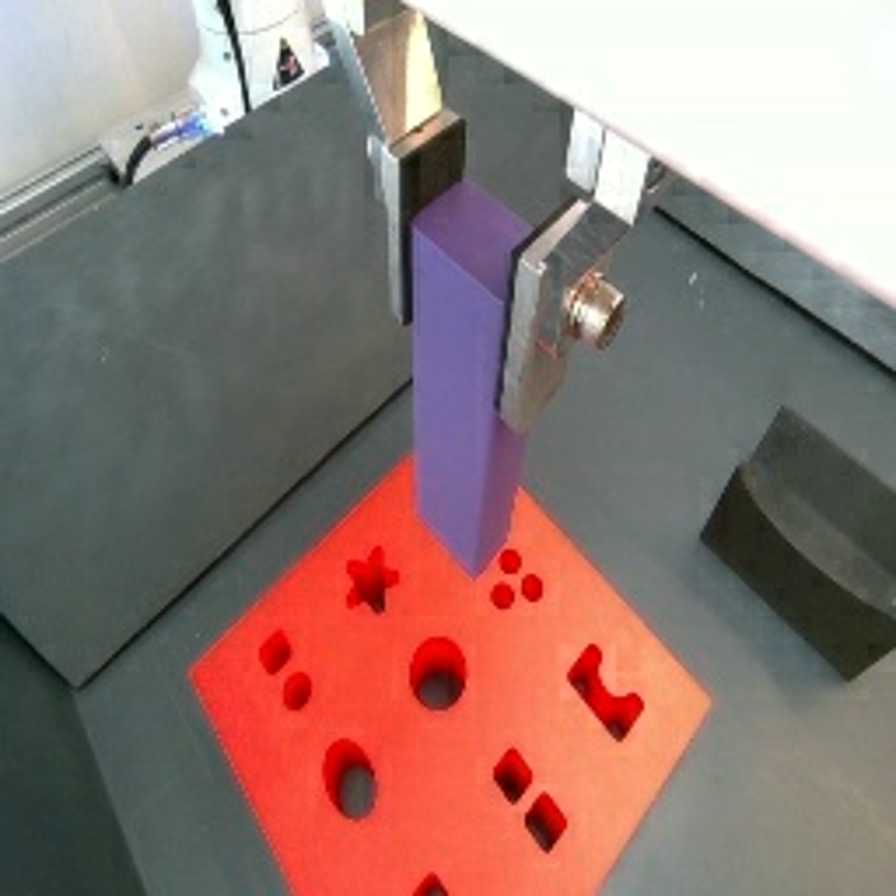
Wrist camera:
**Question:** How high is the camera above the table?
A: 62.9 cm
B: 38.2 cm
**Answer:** B: 38.2 cm

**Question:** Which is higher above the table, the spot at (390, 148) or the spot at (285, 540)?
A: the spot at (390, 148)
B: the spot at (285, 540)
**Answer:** A: the spot at (390, 148)

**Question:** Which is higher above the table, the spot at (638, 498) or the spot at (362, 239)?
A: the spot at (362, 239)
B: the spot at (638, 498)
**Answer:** A: the spot at (362, 239)

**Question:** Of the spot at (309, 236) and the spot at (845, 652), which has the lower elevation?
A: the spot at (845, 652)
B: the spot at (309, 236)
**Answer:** A: the spot at (845, 652)

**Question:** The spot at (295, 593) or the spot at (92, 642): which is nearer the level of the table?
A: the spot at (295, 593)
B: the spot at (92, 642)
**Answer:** B: the spot at (92, 642)

